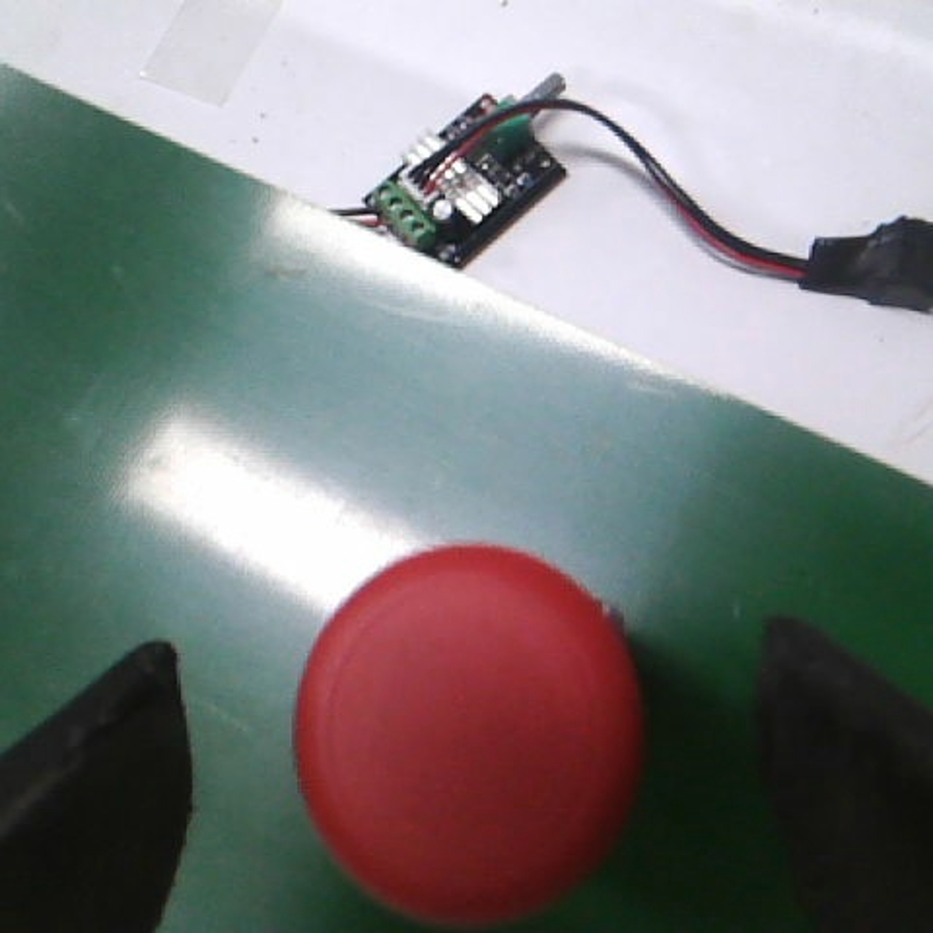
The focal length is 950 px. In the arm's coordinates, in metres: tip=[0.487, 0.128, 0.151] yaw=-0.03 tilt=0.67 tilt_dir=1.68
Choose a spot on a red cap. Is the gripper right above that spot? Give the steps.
Red cap: at (471, 729)
Where the gripper would land: (484, 707)
Gap right in the picture ≈ 0.000 m
Gap up in the picture ≈ -0.003 m
Picture right, in the arm's axes = (cos(yaw), sin(yaw)) = (cos(-0.03), sin(-0.03)) = (1.000, -0.030)
Picture up, in the arm's axes = (-sin(yaw), cos(yaw)) = (0.030, 1.000)
Move = gap right * picture right + gap up * picture up = 0.000 * (1.000, -0.030) + (-0.003) * (0.030, 1.000) = (0.000, -0.003) m
New position = tip + move = (0.487, 0.128) + (0.000, -0.003) = (0.487, 0.125) m
Length of the move = sqrt(0.000^2 + (-0.003)^2) = 0.003 m
Lined up (within 0.02 m)? 0.003 < 0.02, so yes
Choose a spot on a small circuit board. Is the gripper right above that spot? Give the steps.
Small circuit board: at (467, 179)
Where the gripper would land: (484, 707)
Gap right in the picture ≈ -0.013 m
Gap up in the picture ≈ 0.148 m
Picture right, in the arm's axes = (cos(yaw), sin(yaw)) = (cos(-0.03), sin(-0.03)) = (1.000, -0.030)
Picture up, in the arm's axes = (-sin(yaw), cos(yaw)) = (0.030, 1.000)
Move = gap right * picture right + gap up * picture up = -0.013 * (1.000, -0.030) + 0.148 * (0.030, 1.000) = (-0.009, 0.148) m
New position = tip + move = (0.487, 0.128) + (-0.009, 0.148) = (0.478, 0.276) m
Length of the move = sqrt((-0.009)^2 + 0.148^2) = 0.148 m
Lined up (within 0.02 m)? 0.148 >= 0.02, so no
